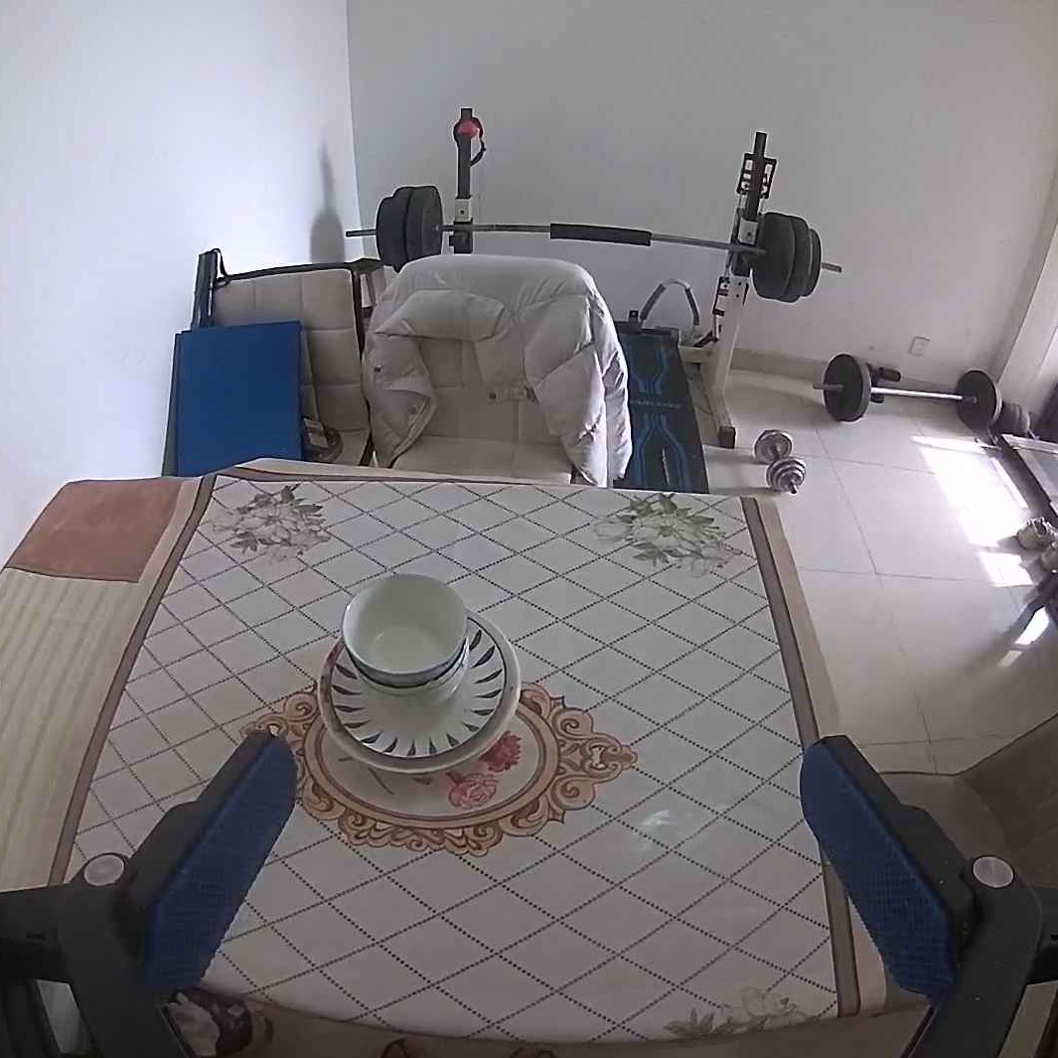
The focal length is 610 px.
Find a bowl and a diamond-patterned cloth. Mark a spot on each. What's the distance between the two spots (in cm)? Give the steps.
Bowl: at (403, 626), depth ≈ 58.9 cm
Diamond-patterned cloth: at (669, 908), depth ≈ 48.7 cm
Gap across the image ≈ 35.6 cm
Depth gap = 58.9 - 48.7 = 10.2 cm
Straight-line distance = sqrt(gap across the image^2 + depth gap^2) = sqrt(35.6^2 + 10.2^2) = 37.0 cm
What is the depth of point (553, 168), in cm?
197.0
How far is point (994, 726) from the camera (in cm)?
136.7
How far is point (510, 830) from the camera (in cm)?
53.8
